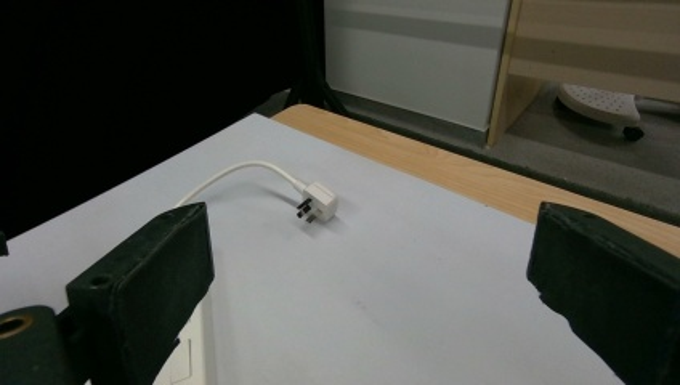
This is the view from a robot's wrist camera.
Of the surface at x=530, y=24 and the surface at x=507, y=87, the shallower in depth is the surface at x=530, y=24.
Of the surface at x=565, y=169 and the surface at x=658, y=313, the shallower in depth is the surface at x=658, y=313.
Of the surface at x=411, y=345 and the surface at x=438, y=60, the shallower in depth is the surface at x=411, y=345.
The camera is separated from the surface at x=84, y=228 by 40.8 centimetres.
